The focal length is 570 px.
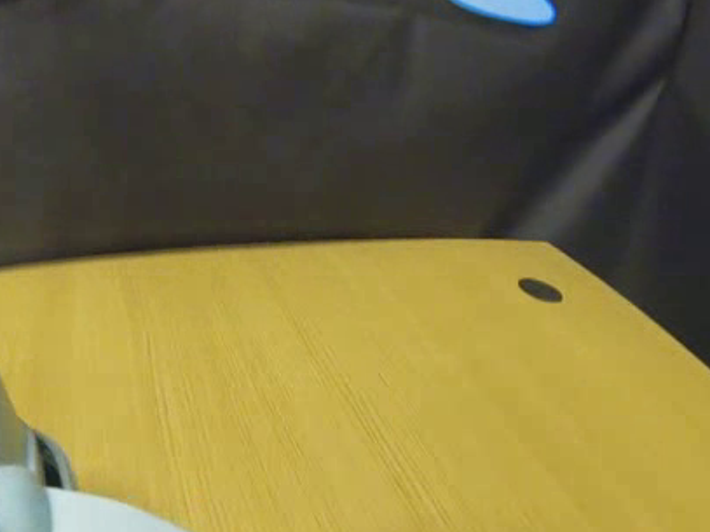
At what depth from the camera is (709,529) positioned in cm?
31.8

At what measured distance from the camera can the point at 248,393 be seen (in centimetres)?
35.9

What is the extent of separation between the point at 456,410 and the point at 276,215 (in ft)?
1.032

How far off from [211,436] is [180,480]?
0.042 metres

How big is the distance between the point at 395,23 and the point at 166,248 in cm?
35.7

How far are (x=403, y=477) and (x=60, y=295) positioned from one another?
0.342 meters

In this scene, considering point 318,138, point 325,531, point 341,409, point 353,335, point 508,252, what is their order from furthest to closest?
point 508,252 → point 318,138 → point 353,335 → point 341,409 → point 325,531

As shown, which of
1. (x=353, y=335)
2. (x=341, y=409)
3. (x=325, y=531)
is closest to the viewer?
(x=325, y=531)

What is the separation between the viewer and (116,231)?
1.718ft

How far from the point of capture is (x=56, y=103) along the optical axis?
43.2 cm

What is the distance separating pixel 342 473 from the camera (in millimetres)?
304

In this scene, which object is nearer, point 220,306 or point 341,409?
point 341,409

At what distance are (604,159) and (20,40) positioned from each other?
707 mm

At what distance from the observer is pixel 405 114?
58.6 cm

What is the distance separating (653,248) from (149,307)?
0.708 meters

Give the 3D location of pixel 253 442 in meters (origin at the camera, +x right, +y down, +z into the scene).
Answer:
(-0.060, 0.120, 0.316)

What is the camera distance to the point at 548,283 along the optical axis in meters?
0.650

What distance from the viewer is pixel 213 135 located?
1.689 feet

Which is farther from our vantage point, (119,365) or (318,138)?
(318,138)

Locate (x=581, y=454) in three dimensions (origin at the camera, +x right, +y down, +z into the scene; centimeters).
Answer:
(17.1, 14.3, 36.3)

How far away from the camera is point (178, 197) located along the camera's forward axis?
1.753 ft

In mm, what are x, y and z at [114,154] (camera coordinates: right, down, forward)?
(-214, -130, 482)

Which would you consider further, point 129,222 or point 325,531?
point 129,222
